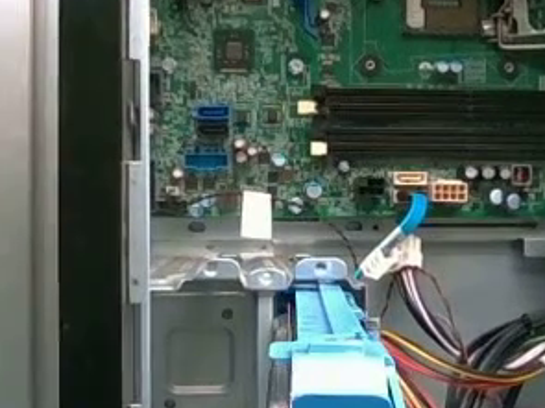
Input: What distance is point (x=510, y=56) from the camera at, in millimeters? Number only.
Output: 393
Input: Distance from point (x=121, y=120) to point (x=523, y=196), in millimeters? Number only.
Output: 248
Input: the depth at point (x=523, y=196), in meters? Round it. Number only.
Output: 0.39
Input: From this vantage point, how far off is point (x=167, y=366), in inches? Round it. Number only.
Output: 16
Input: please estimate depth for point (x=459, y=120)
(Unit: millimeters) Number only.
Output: 387
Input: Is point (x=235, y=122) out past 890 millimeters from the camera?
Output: Nope.
